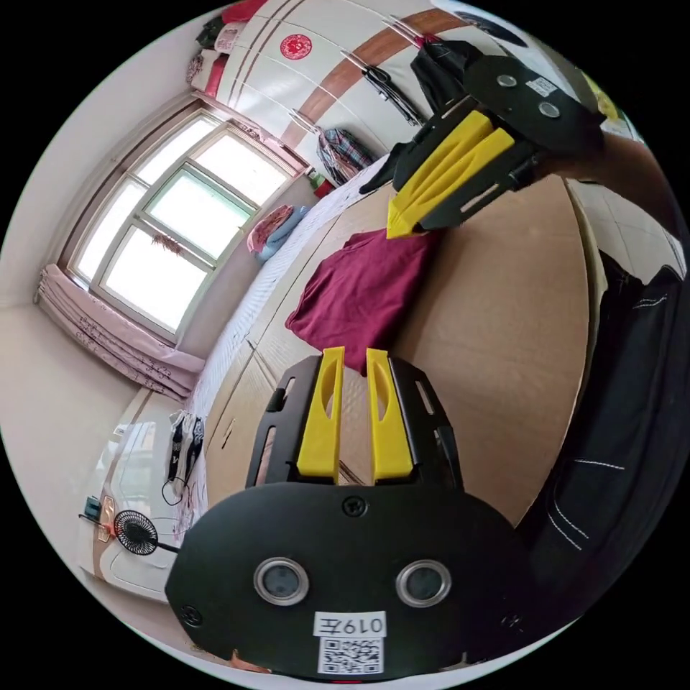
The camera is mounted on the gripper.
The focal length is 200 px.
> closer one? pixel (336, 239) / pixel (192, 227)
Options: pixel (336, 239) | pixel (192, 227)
pixel (336, 239)
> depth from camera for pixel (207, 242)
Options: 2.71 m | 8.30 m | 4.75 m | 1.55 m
2.71 m
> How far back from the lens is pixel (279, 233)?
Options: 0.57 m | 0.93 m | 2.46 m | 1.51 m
2.46 m
